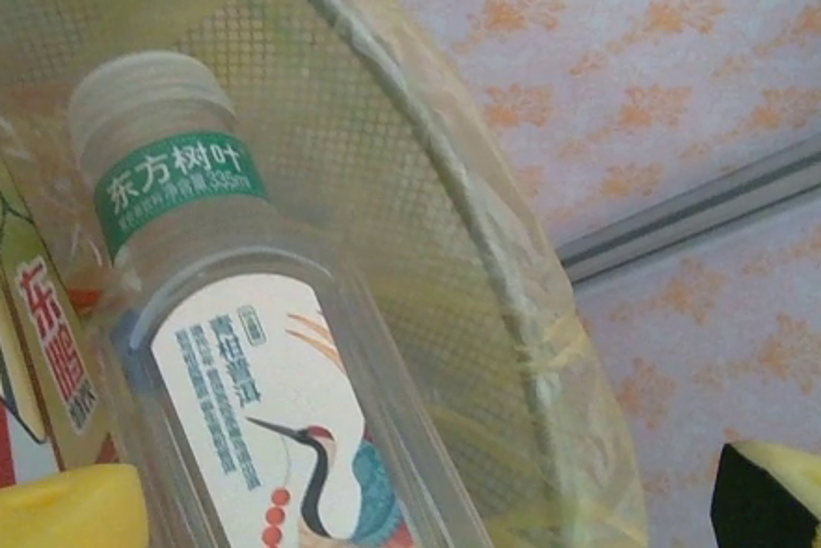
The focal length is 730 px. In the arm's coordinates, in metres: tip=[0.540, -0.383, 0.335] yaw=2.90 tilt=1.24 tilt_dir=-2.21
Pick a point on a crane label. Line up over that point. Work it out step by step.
Crane label: pixel (267, 481)
Going straight down, the gripper lands at: (217, 532)
Error right in the picture ≈ 0.004 m
Error up in the picture ≈ 0.008 m
Picture right, in the arm's axes = (cos(yaw), sin(yaw)) = (cos(2.90), sin(2.90)) = (-0.971, 0.239)
Picture up, in the arm's axes = (-sin(yaw), cos(yaw)) = (-0.239, -0.971)
Move = error right · picture right + error up · picture up = 0.004 · (-0.971, 0.239) + 0.008 · (-0.239, -0.971) = (-0.006, -0.007) m
Target = tip + move = (0.540, -0.383) + (-0.006, -0.007) = (0.534, -0.390) m
Length of the move = √((-0.006)² + (-0.007)²) = 0.009 m
Lined up before the move (within 0.02 m)? 0.009 < 0.02, so yes
